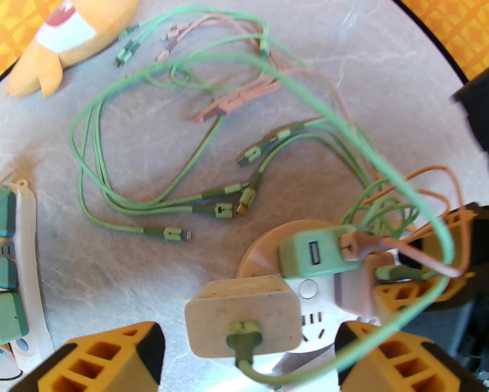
Along the camera's viewing axis, the green plug near x=317, y=252 is 13 cm out.
The cream plug near x=245, y=317 and the green plug near x=317, y=252 sit about 5 cm from each other.
Between the cream plug near x=245, y=317 and the round beige-and-white socket near x=263, y=246, the nearer to the camera turns out to be the cream plug.
A straight line from the round beige-and-white socket near x=263, y=246 to the spot at x=386, y=274 would be 10 cm long.
The distance from the camera to the spot at x=429, y=164 is 24 cm.
